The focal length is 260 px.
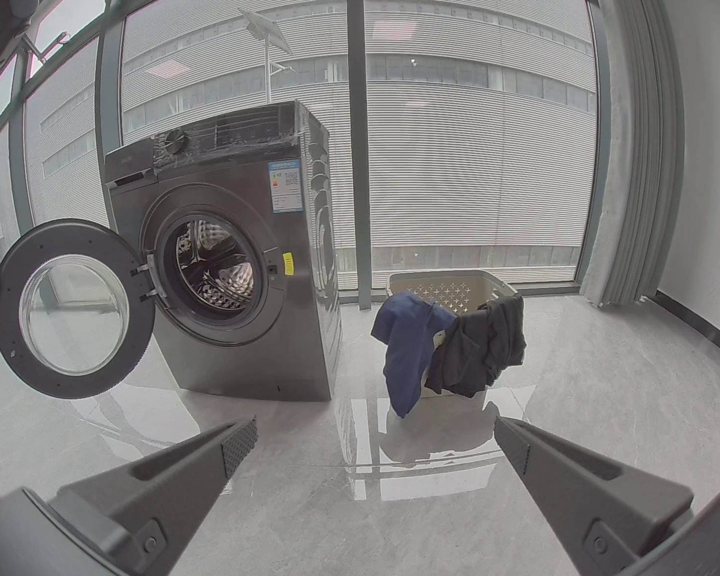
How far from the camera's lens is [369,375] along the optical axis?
90.7cm

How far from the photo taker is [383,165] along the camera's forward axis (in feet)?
3.982

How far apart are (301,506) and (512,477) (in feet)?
1.737

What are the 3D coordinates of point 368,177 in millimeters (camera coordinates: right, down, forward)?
(35, -496, 1097)

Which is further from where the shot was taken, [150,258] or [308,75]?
[308,75]

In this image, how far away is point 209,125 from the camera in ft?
1.504

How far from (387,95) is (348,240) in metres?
0.759

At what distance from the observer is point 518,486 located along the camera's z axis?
0.468 meters

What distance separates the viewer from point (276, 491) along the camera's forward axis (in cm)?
51.8

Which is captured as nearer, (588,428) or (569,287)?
(588,428)

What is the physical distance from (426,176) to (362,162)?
1.212 ft

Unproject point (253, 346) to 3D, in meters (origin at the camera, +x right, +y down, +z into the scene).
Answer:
(-0.307, 0.168, 0.696)

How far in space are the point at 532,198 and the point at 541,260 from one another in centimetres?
41.2

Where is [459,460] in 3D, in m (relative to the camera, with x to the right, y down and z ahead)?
(0.260, 0.457, 0.569)

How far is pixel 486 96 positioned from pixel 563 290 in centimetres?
127.8

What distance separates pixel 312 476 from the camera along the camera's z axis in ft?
1.839

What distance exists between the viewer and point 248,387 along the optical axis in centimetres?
77.1

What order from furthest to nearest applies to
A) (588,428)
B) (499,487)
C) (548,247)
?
1. (548,247)
2. (588,428)
3. (499,487)

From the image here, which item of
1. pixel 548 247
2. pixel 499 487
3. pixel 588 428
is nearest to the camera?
pixel 499 487

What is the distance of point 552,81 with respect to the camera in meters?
0.955

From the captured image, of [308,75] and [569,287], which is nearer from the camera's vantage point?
[308,75]

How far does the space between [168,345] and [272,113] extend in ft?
2.496

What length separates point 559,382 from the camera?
0.754 m
